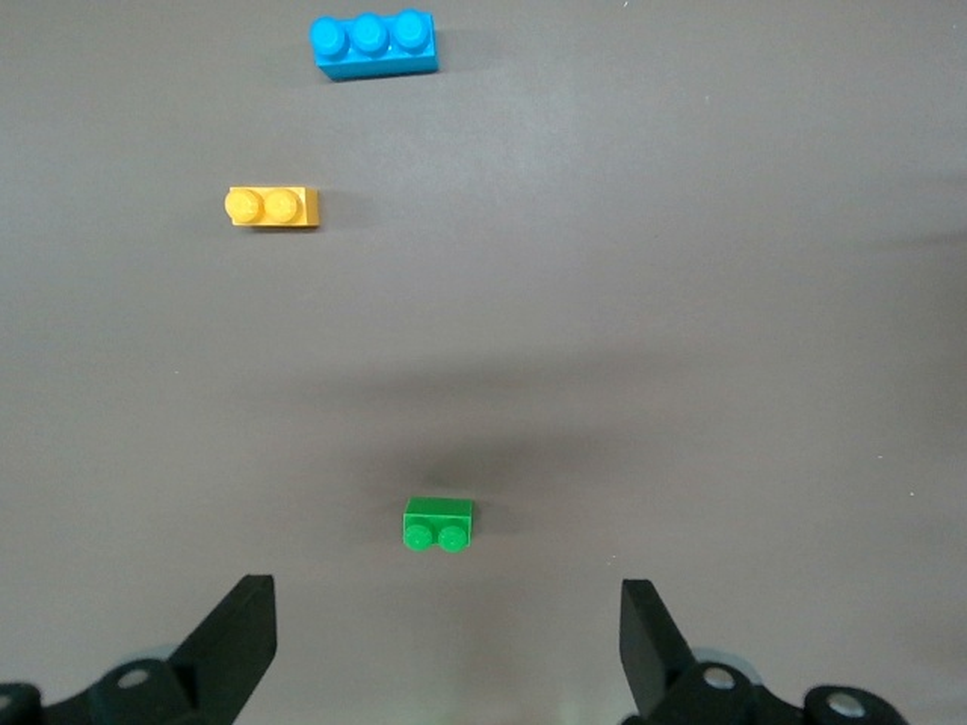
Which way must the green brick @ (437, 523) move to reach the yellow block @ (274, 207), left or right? left
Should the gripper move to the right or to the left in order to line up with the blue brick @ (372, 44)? left
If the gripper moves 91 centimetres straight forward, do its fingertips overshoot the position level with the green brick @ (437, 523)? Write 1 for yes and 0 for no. 1
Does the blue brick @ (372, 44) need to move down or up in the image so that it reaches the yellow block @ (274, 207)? down
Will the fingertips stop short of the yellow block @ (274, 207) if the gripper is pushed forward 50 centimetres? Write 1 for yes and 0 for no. 0
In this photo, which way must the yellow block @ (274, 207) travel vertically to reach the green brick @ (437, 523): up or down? down
